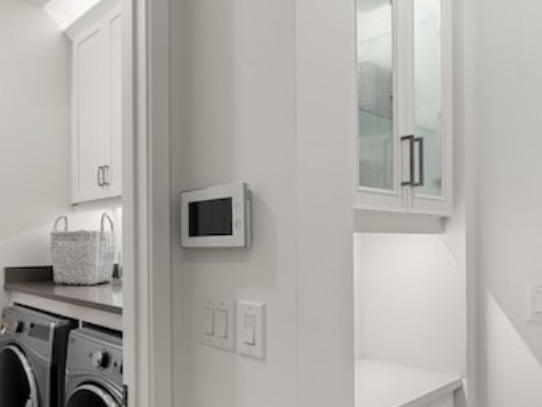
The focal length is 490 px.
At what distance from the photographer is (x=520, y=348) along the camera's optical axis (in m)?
1.66

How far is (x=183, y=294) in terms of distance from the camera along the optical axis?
114cm

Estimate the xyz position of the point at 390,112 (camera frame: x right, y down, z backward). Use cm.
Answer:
(32, -25, -148)

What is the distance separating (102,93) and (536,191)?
2000mm

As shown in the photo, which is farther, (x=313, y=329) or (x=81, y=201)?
(x=81, y=201)

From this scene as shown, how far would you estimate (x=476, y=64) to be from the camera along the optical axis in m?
1.82

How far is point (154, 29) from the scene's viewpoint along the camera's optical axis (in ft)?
3.70

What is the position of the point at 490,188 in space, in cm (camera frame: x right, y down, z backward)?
(70, -4, -175)

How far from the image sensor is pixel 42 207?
106 inches

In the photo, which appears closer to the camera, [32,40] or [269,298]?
[269,298]

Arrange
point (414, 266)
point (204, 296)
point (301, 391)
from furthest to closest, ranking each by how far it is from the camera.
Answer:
point (414, 266) > point (204, 296) > point (301, 391)

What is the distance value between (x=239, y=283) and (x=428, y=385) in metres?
0.83

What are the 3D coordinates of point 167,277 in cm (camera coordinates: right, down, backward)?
(-24, 17, -111)

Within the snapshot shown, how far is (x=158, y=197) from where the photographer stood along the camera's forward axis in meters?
1.11

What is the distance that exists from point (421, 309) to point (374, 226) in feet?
1.55

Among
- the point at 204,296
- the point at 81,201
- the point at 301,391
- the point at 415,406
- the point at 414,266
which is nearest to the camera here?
the point at 301,391

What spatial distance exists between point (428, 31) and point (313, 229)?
1.01m

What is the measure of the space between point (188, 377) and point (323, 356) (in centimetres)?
35

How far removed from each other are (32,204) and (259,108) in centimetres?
211

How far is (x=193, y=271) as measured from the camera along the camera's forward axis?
1.13 metres

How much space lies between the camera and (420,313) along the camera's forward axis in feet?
5.75

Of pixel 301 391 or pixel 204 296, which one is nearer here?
pixel 301 391

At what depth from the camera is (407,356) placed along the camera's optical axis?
178cm
